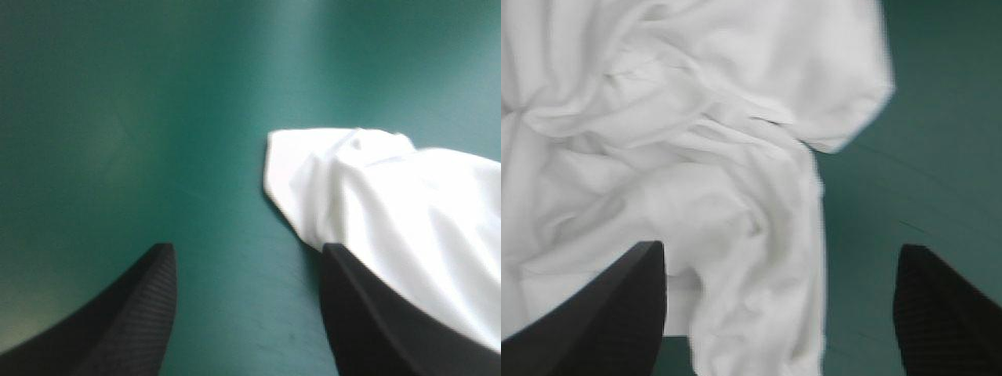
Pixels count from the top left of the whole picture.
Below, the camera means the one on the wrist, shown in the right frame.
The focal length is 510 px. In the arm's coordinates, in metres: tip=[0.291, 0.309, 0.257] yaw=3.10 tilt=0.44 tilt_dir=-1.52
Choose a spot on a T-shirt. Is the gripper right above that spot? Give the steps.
T-shirt: at (674, 108)
Going straight down, the gripper lands at: (787, 230)
Gap right in the image ≈ -0.054 m
Gap up in the image ≈ 0.059 m
Image right, in the arm's axes = (cos(yaw), sin(yaw)) = (cos(3.10), sin(3.10)) = (-0.999, 0.042)
Image up, in the arm's axes = (-sin(yaw), cos(yaw)) = (-0.042, -0.999)
Move = gap right · image right + gap up · image up = -0.054 · (-0.999, 0.042) + 0.059 · (-0.042, -0.999) = (0.051, -0.061) m
Target = tip + move = (0.291, 0.309) + (0.051, -0.061) = (0.342, 0.248) m
Distance to move = √(0.051² + (-0.061)²) = 0.080 m
Lined up (within 0.02 m)? 0.080 ≥ 0.02, so no
